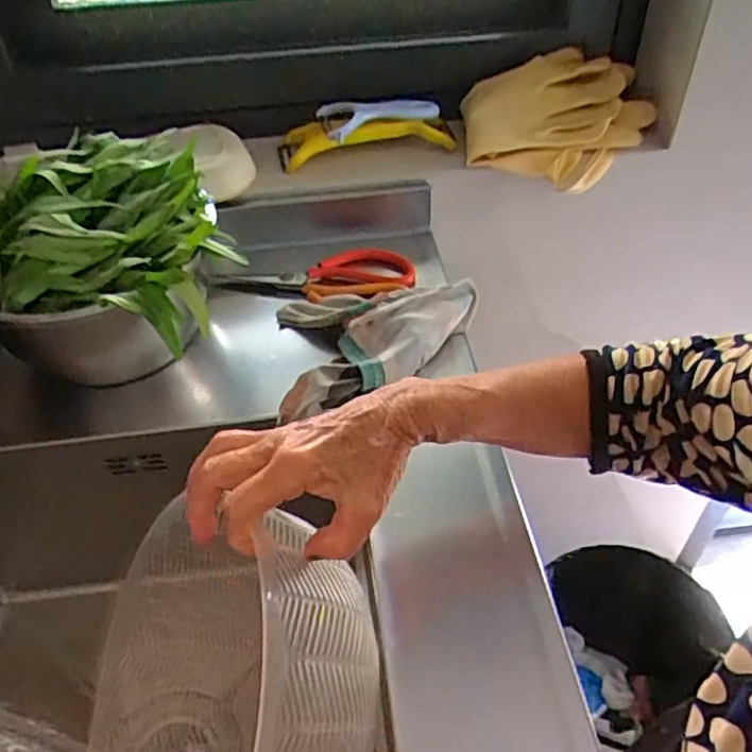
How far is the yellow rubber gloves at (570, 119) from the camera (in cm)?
71.3
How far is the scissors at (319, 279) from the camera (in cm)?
65.0
